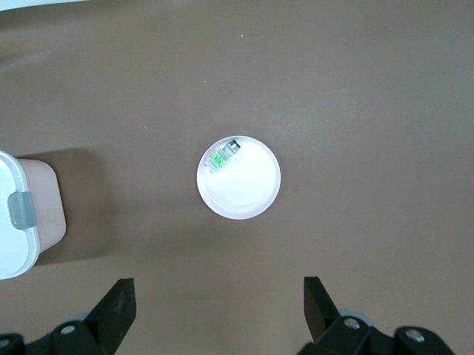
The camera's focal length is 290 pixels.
How wide is the plate, so I know how far to open the claw in cm? Leave out the unit.
Answer:
18.4
Estimate depth: the plate. Report lengths in cm. Leave out the unit.
Answer:
64.6
